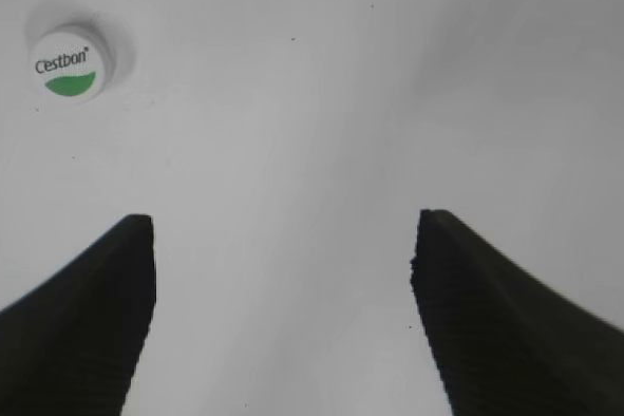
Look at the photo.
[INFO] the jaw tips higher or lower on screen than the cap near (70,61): Lower.
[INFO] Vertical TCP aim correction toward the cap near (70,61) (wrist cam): Up.
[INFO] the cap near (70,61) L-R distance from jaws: 8.6 cm to the left.
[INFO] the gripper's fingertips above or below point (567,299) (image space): Above.
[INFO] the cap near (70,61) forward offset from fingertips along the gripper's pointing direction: 10.8 cm.
